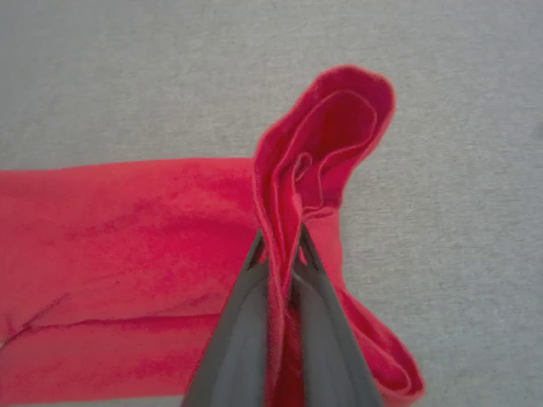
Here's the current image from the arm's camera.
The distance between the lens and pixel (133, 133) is 193 millimetres.
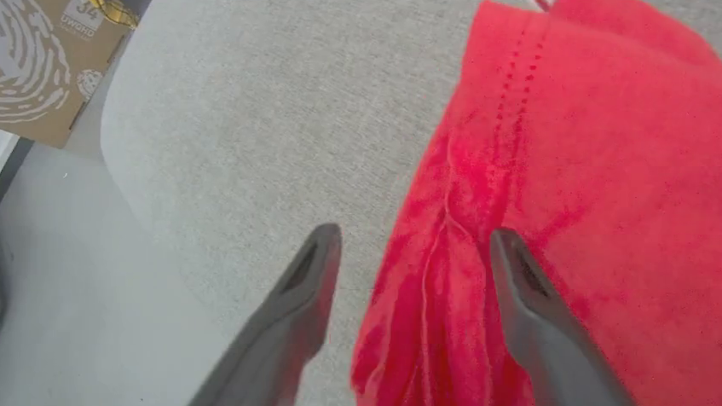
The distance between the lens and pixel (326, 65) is 226 millimetres.
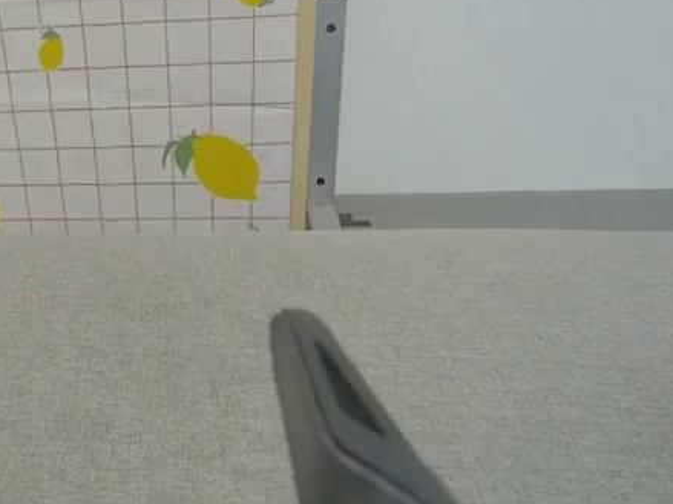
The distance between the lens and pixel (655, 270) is 458 millimetres.
